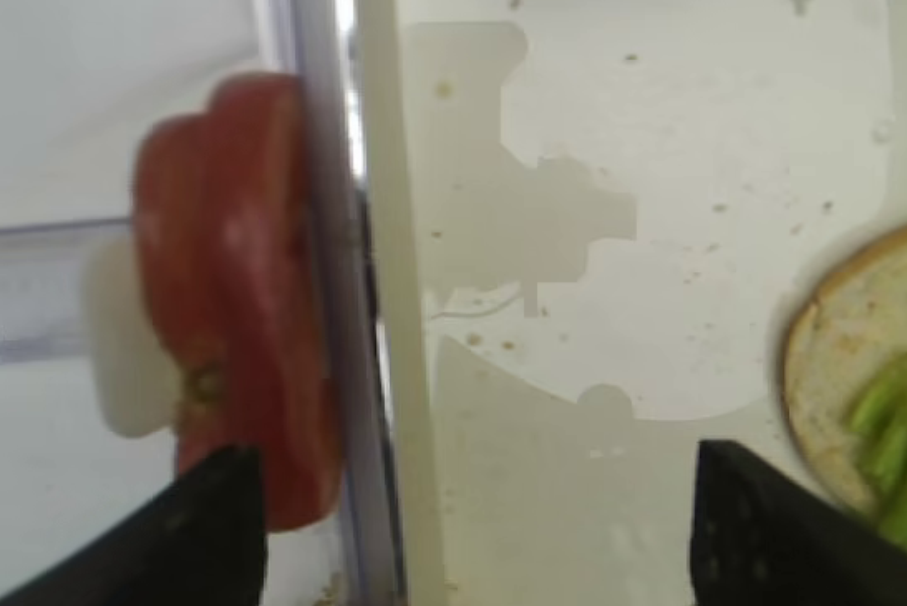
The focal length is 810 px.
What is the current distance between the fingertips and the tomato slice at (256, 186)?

approximately 2.6 inches

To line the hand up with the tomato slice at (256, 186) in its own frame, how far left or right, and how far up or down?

left by 1.5 inches / up by 1.6 inches

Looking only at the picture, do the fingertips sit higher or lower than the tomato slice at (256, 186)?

lower

